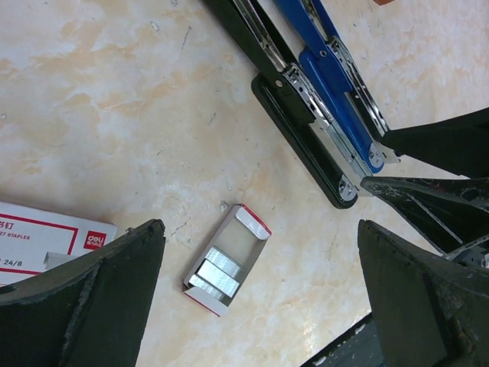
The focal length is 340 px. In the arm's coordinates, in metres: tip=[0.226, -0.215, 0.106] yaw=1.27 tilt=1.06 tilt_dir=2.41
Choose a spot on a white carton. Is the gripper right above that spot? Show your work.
White carton: pixel (11, 236)
Where the gripper would land: (176, 219)
Error right in the image ≈ -0.089 m
Error up in the image ≈ -0.006 m
Image right, in the arm's axes = (cos(yaw), sin(yaw)) = (cos(1.27), sin(1.27)) = (0.296, 0.955)
Image up, in the arm's axes = (-sin(yaw), cos(yaw)) = (-0.955, 0.296)
Move = error right · image right + error up · image up = -0.089 · (0.296, 0.955) + (-0.006) · (-0.955, 0.296) = (-0.021, -0.087) m
Goal = tip + move = (0.226, -0.215) + (-0.021, -0.087) = (0.205, -0.302) m
Distance to move = √((-0.021)² + (-0.087)²) = 0.089 m
Lined up (within 0.02 m)? 0.089 ≥ 0.02, so no
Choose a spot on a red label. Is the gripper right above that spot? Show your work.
Red label: pixel (96, 238)
Where the gripper would land: (176, 219)
Error right in the image ≈ -0.052 m
Error up in the image ≈ -0.009 m
Image right, in the arm's axes = (cos(yaw), sin(yaw)) = (cos(1.27), sin(1.27)) = (0.296, 0.955)
Image up, in the arm's axes = (-sin(yaw), cos(yaw)) = (-0.955, 0.296)
Move = error right · image right + error up · image up = -0.052 · (0.296, 0.955) + (-0.009) · (-0.955, 0.296) = (-0.007, -0.052) m
Goal = tip + move = (0.226, -0.215) + (-0.007, -0.052) = (0.219, -0.267) m
Distance to move = √((-0.007)² + (-0.052)²) = 0.052 m
Lined up (within 0.02 m)? 0.052 ≥ 0.02, so no
